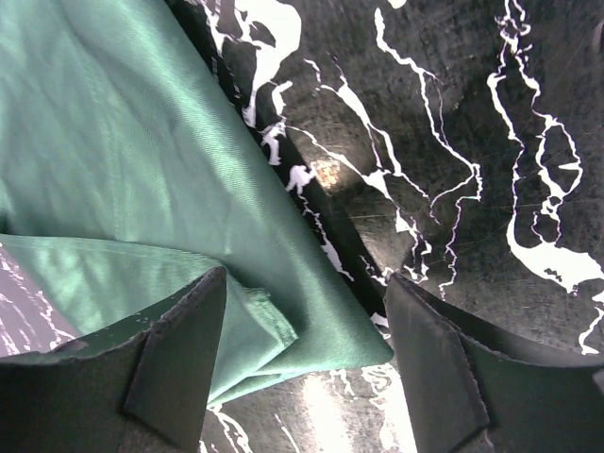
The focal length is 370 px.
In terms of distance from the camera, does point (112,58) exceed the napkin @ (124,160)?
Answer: No.
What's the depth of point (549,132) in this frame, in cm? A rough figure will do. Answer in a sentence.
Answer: The camera is 12 centimeters from point (549,132).
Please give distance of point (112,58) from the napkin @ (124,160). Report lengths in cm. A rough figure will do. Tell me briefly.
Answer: Straight line: 6 centimeters.
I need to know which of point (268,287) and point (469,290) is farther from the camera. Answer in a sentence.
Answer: Point (268,287) is the more distant one.
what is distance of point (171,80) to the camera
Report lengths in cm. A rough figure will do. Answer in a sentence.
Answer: That's 15 centimeters.
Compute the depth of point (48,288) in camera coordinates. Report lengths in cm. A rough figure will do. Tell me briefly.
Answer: Somewhere near 26 centimeters.
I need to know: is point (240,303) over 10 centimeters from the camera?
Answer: Yes.
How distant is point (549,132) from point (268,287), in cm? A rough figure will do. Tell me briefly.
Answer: About 12 centimeters, straight-line.
